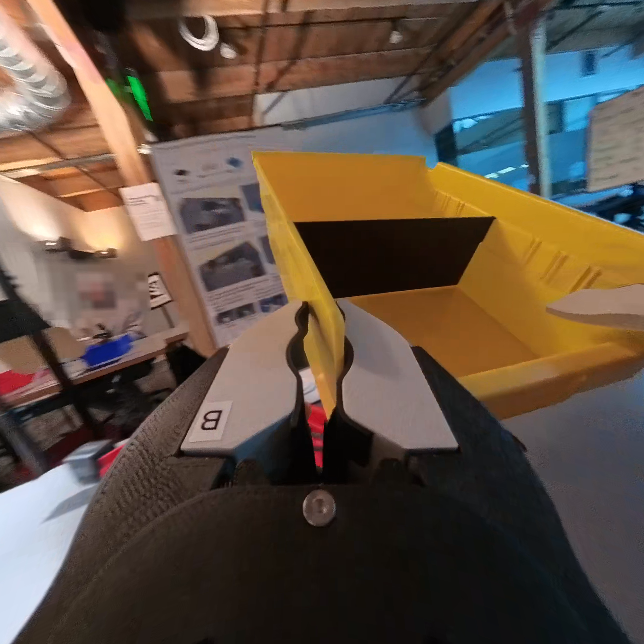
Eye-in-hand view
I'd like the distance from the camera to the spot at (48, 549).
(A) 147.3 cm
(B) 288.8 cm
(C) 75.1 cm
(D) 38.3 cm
D
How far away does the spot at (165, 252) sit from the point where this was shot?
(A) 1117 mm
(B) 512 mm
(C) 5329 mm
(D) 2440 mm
D
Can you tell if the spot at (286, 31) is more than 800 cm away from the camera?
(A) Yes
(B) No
B
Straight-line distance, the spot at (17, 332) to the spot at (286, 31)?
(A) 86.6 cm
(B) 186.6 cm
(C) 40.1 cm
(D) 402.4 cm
D
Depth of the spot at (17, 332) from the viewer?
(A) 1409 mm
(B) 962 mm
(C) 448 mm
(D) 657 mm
A
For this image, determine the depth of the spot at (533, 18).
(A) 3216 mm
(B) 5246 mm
A
